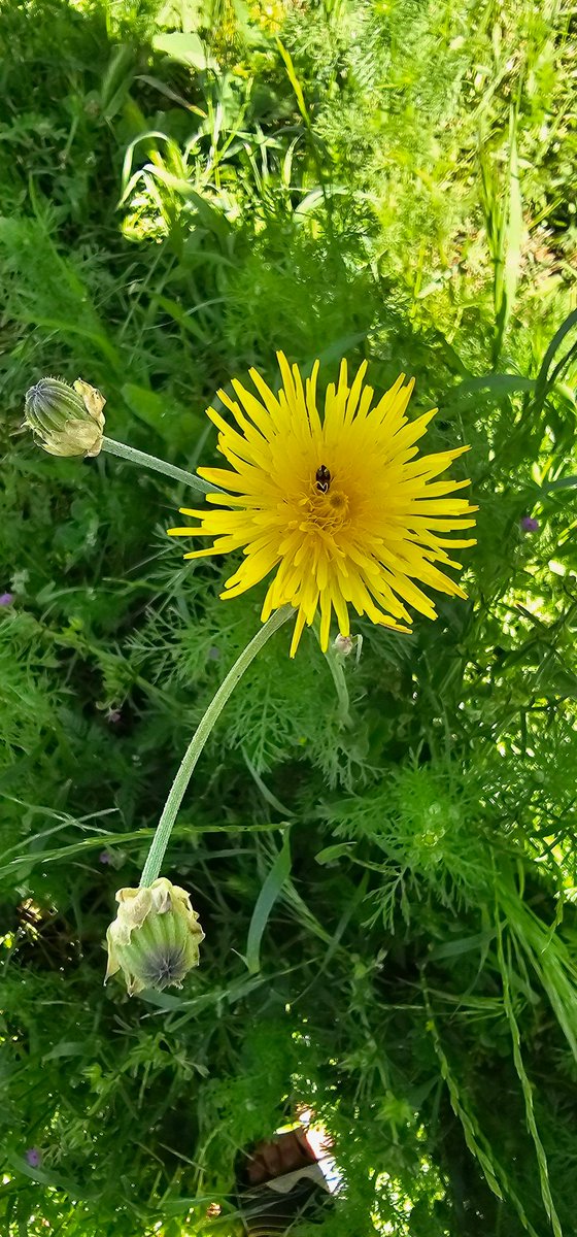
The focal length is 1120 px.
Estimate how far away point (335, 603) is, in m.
0.198
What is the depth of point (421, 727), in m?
0.273
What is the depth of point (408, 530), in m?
0.202
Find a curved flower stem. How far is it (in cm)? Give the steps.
Position in the image: (202, 738)
Edge pixels: (140, 882), (283, 607)
Size in pixels = √((283 - 140)² + (882 - 607)²) = 310 px
Physical size ≈ 4.9 cm
Distance = focal length × physical size / size in pixels = 1120 × 4.9 / 310 = 17.7 cm
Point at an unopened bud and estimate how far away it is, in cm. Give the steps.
Position in the image: (154, 936)
Edge pixels: (141, 991), (166, 878)
Size in pixels = √((166 - 141)² + (991 - 878)²) = 116 px
Physical size ≈ 1.9 cm
Distance = focal length × physical size / size in pixels = 1120 × 1.9 / 116 = 18.3 cm
